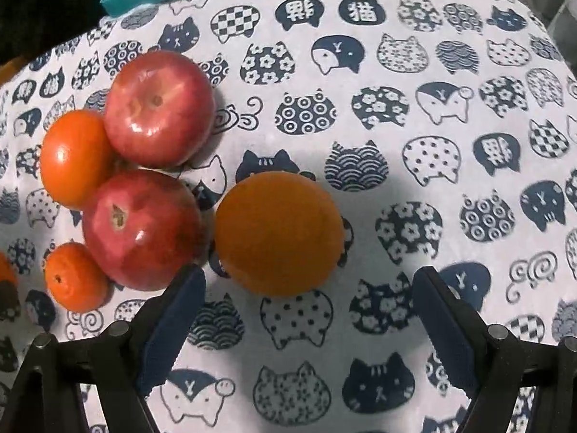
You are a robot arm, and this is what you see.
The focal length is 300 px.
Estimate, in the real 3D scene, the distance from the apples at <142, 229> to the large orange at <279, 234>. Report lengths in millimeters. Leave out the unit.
64
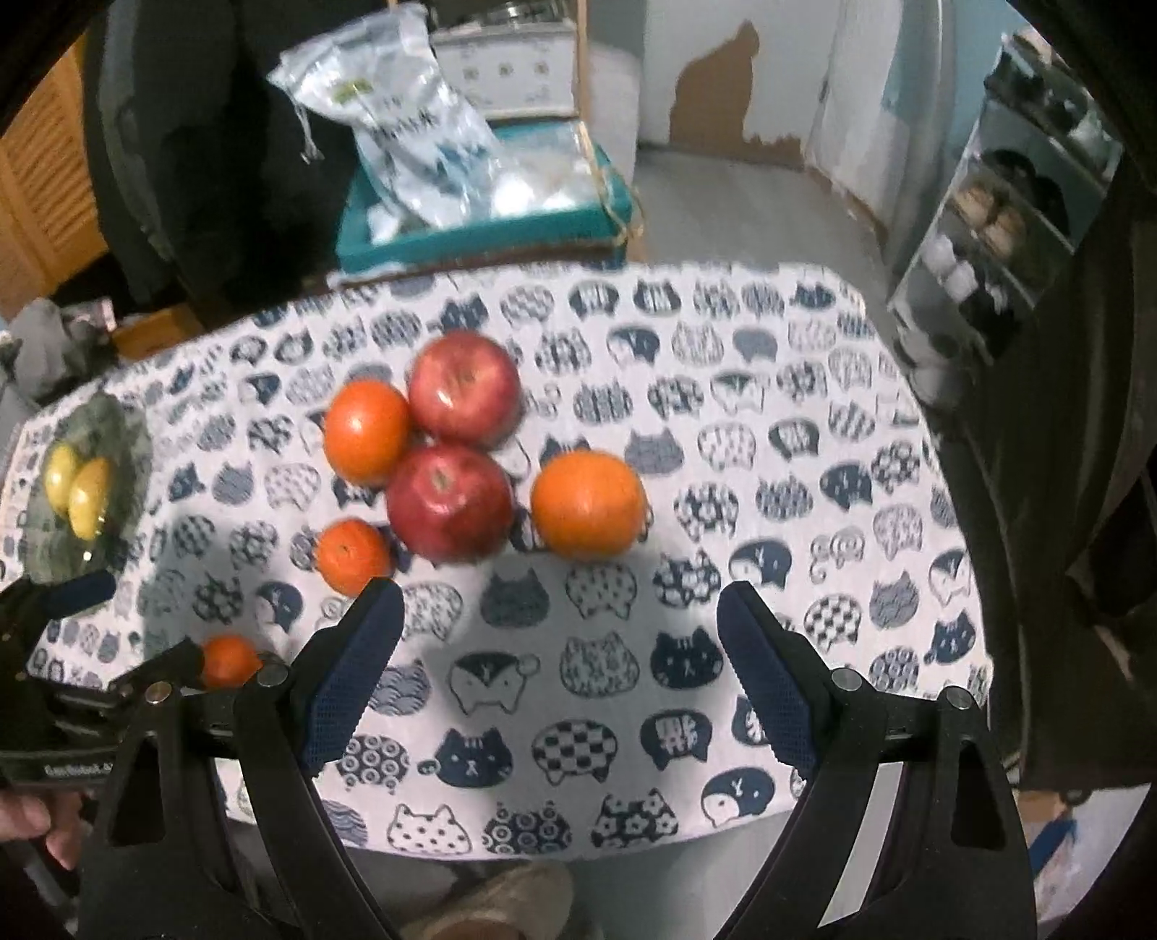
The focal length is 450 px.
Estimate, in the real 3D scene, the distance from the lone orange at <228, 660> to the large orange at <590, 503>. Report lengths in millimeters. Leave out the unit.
222
